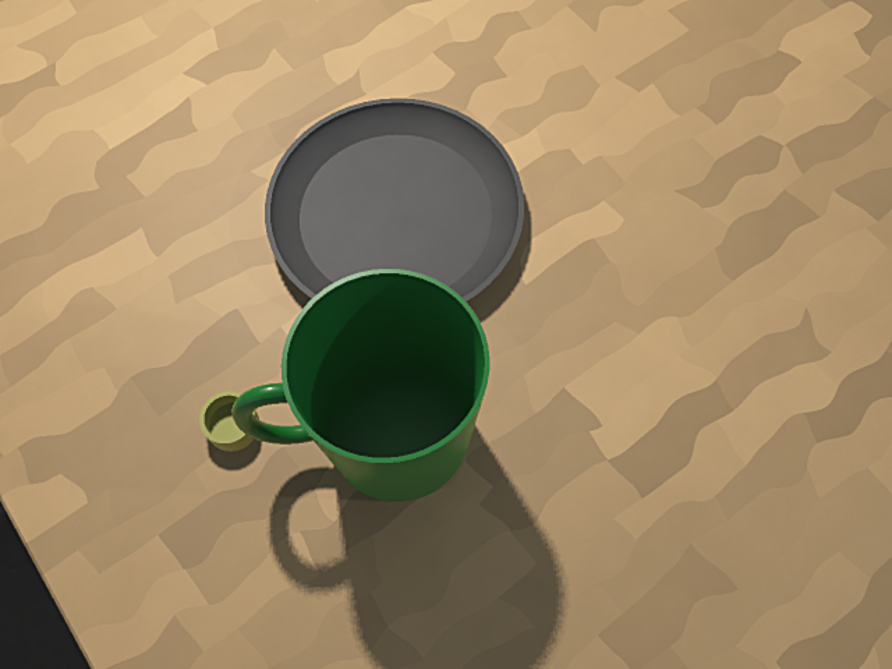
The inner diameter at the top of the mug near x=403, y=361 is 0.091 m.
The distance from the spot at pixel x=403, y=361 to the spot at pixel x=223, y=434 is 0.110 m.
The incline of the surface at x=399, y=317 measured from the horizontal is 86 deg.
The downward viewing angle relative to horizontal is 67 deg.
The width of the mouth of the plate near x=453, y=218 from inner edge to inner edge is 0.153 m.
